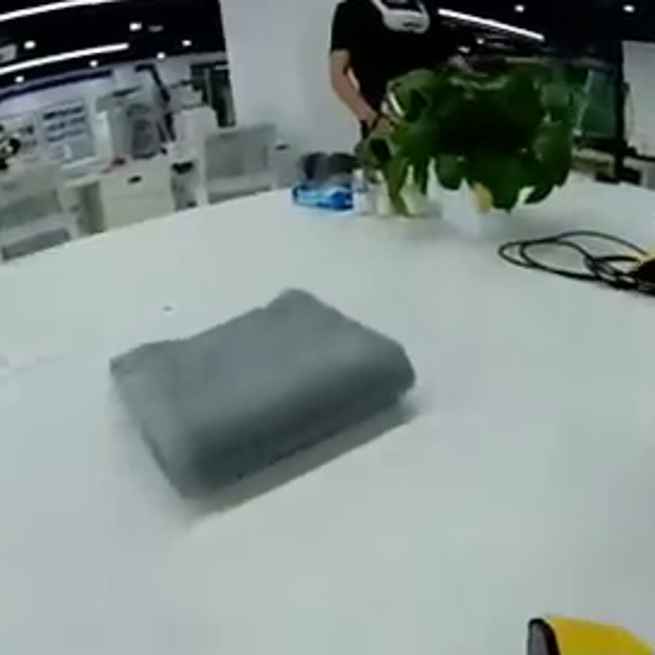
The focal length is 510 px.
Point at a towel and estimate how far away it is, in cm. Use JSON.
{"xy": [262, 387], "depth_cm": 33.7}
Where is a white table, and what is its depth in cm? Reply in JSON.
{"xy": [248, 627], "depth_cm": 22.3}
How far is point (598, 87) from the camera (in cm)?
136.4
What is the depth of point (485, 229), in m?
0.80
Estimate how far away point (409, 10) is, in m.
1.35
